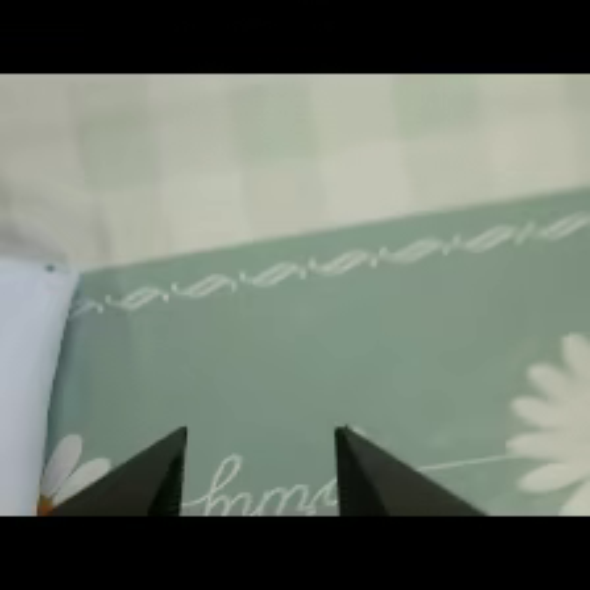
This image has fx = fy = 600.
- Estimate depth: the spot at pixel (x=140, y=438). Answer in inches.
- Its depth is about 13.1 in.
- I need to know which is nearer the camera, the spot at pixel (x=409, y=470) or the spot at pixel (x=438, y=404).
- The spot at pixel (x=409, y=470) is nearer.
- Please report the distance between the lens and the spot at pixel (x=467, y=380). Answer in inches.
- Approximately 12.6 in.
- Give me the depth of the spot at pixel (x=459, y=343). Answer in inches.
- I'd say 12.5 in.
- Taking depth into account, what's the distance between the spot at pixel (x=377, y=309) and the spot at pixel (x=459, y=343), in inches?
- That's roughly 1.8 in.
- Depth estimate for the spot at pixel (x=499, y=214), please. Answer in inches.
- 12.2 in.
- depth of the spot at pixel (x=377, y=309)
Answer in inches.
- Somewhere near 12.6 in.
